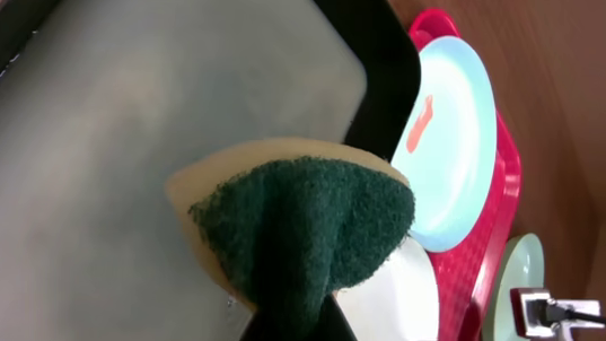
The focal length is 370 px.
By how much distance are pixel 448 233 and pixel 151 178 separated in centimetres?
28.0

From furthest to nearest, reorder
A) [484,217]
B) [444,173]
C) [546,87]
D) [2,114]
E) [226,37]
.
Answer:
[546,87] > [484,217] > [444,173] > [226,37] > [2,114]

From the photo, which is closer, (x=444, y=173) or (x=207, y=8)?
(x=207, y=8)

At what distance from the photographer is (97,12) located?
155 millimetres

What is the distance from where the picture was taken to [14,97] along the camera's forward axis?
0.452 feet

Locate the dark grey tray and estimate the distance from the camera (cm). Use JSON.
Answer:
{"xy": [108, 147], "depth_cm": 16.1}

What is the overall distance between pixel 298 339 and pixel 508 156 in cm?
46.1

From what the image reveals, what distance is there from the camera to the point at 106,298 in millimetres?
163

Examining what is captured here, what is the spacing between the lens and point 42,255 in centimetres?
14.7

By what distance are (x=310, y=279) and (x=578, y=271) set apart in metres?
0.938

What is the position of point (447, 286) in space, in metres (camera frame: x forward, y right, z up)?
(0.381, 0.152, -0.122)

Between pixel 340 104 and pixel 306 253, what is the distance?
195 millimetres

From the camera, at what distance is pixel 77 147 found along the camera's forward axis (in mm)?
153

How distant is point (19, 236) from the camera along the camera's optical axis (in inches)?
5.57

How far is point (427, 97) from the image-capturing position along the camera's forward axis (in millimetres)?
324

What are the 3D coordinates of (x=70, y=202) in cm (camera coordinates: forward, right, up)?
(15.2, -9.8, -1.4)

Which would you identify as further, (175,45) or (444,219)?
(444,219)

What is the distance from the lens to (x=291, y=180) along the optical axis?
7.3 centimetres
